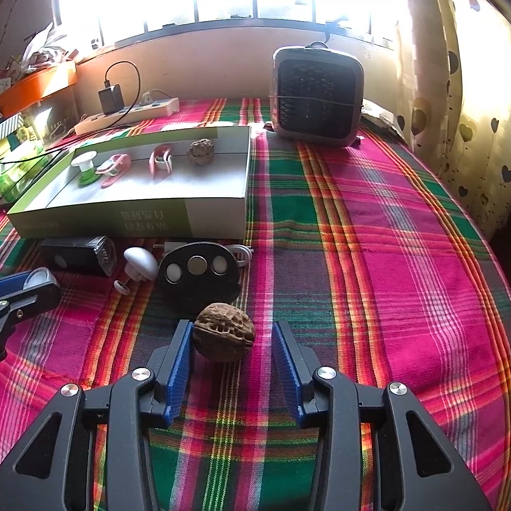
More than 0.04 m wide: is that true of the brown walnut at (224, 331)? Return a boolean.
=> false
For the log: distance between the box at (195, 201) and the brown walnut at (224, 331)? Roughly is fine.
=> about 0.08 m
What distance is the box at (195, 201) from the camera at? Roughly is fine.
=> about 0.15 m
The brown walnut at (224, 331) and the small heater at (317, 82): which one is nearer to the camera?
=> the brown walnut
